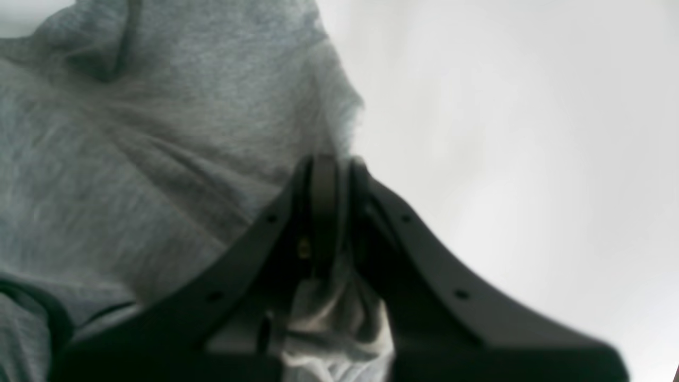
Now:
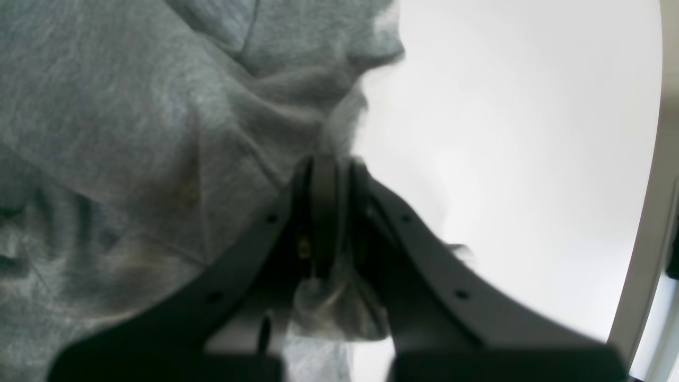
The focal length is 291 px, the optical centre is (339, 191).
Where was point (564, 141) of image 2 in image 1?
[605, 229]
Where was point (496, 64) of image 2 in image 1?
[492, 156]
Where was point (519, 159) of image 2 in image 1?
[542, 262]
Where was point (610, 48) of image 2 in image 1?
[653, 105]
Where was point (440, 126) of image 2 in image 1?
hidden
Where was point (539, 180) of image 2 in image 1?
[574, 284]
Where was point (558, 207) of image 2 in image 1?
[609, 314]
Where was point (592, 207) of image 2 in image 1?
[660, 306]
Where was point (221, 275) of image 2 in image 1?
on the gripper
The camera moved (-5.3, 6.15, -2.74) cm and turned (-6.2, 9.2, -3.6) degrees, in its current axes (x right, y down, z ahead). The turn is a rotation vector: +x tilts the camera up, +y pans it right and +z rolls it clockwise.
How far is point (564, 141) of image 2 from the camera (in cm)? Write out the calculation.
Same point in image 1: (605, 229)
Lens distortion: small
Corrected for the turn = (605, 229) rotated by (6.2, -9.2, 3.6) degrees = (526, 208)
Disparity in y = 208 - 141 = 67 px
Pixels from centre = 208 - 191 = 17 px
Depth = (focal length · move down - pixels from centre · move ahead) / disparity = (291 · 6.15 - 17 · (-2.74)) / 67 = (1789.65 - (-46.58)) / 67 = 1836.23 / 67 = 27.4 cm
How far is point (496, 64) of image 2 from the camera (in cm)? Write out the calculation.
Same point in image 1: (492, 156)
Lens distortion: small
Corrected for the turn = (492, 156) rotated by (6.2, -9.2, 3.6) degrees = (441, 135)
Disparity in y = 135 - 64 = 71 px
Pixels from centre = 135 - 191 = -56 px
Depth = (focal length · move down - pixels from centre · move ahead) / disparity = (291 · 6.15 - (-56) · (-2.74)) / 71 = (1789.65 - 153.44) / 71 = 1636.21 / 71 = 23.0 cm
